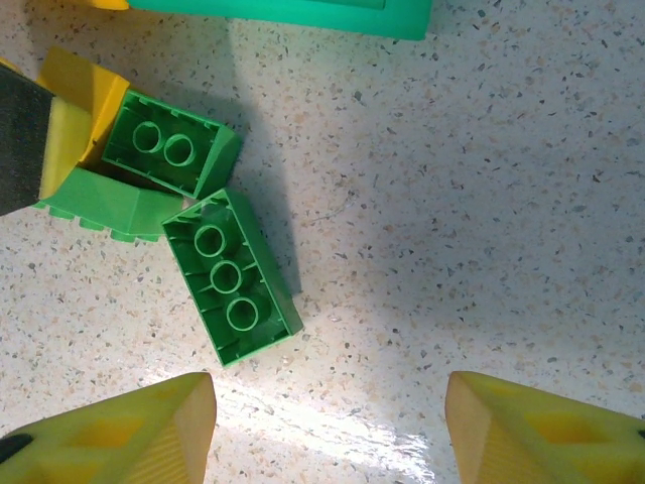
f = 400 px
1. Now determine: the spot at column 76, row 133 or the spot at column 418, row 131, which is farther from the camera?
The spot at column 418, row 131 is further away.
2. Checking: how far is the spot at column 554, row 130 from my camera right now?
153 mm or so.
3. The spot at column 595, row 373 closer than 400 mm to the lens? Reply YES or NO.
YES
